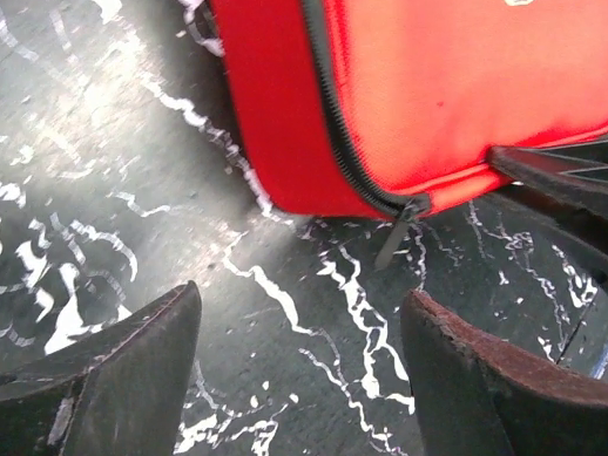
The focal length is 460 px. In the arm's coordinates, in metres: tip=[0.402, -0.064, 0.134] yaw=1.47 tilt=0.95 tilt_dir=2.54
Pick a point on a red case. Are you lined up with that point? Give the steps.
Red case: pixel (380, 70)
Spot straight below the gripper: (181, 264)
Error right in the image ≈ 0.054 m
Error up in the image ≈ 0.088 m
Image right, in the arm's axes = (cos(yaw), sin(yaw)) = (cos(1.47), sin(1.47)) = (0.101, 0.995)
Image up, in the arm's axes = (-sin(yaw), cos(yaw)) = (-0.995, 0.101)
Move = error right × image right + error up × image up = 0.054 × (0.101, 0.995) + 0.088 × (-0.995, 0.101) = (-0.082, 0.063) m
New position = tip + move = (0.402, -0.064) + (-0.082, 0.063) = (0.320, -0.001) m
Length of the move = √((-0.082)² + 0.063²) = 0.103 m
Lined up (within 0.02 m)? 0.103 ≥ 0.02, so no
